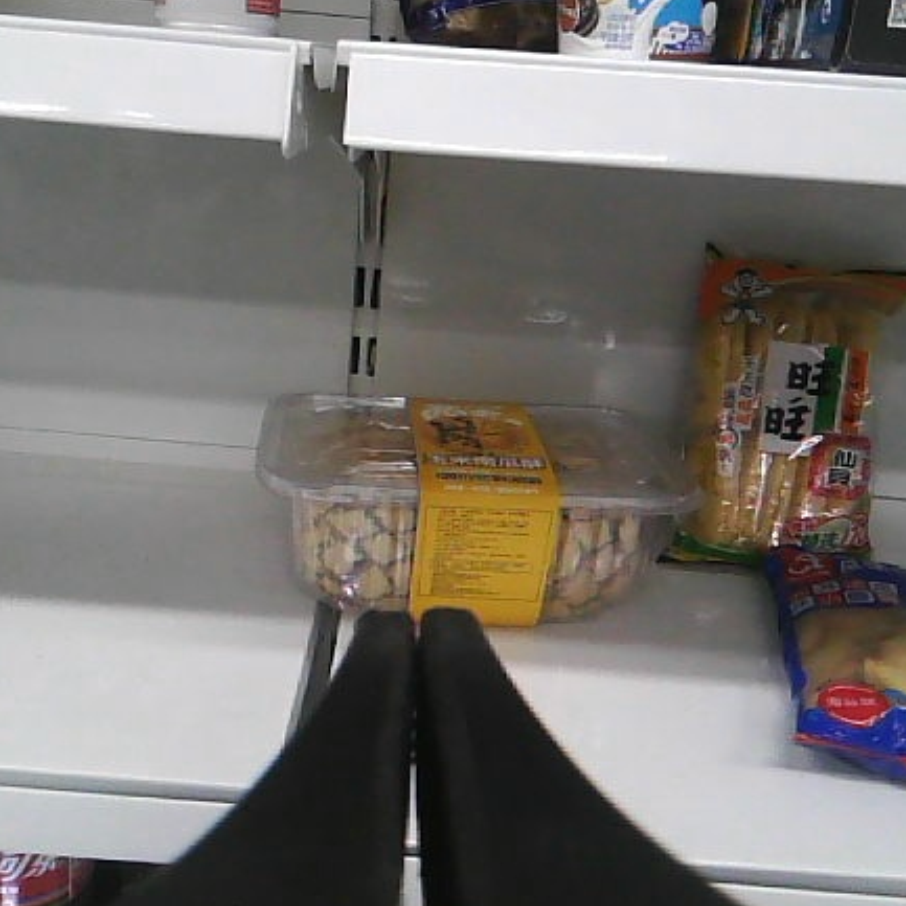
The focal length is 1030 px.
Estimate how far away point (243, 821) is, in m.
0.07
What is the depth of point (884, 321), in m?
0.66
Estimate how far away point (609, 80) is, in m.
0.31
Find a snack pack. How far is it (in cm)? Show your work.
Location: (777, 438)
Edges: (779, 545), (809, 268)
Size in the image = √((809 - 779)² + (545 - 268)²) = 279 px
True size ≈ 17.7 cm
Distance from the camera = focal length × true size / size in the image = 1030 × 17.7 / 279 = 65.3 cm
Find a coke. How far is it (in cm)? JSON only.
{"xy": [24, 898], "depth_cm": 61.1}
